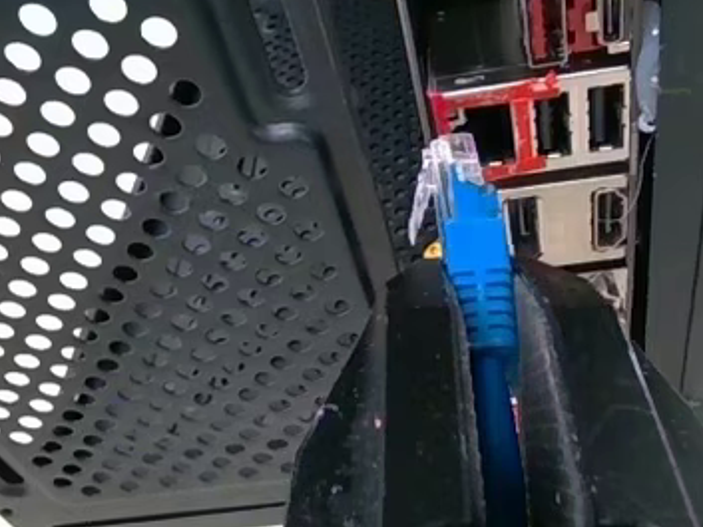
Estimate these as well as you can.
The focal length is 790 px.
**Question:** How far does the camera sit from the port at x=490, y=134? Report lengths in inches. Leave out the unit.
**Answer:** 5

**Question:** From the camera's point of view, which is nearer: point x=488, y=456 or point x=465, y=2?
**Answer:** point x=488, y=456

**Question:** Distance of point x=255, y=434 from the lens? Report lengths in inches. Leave out the unit.
**Answer:** 8

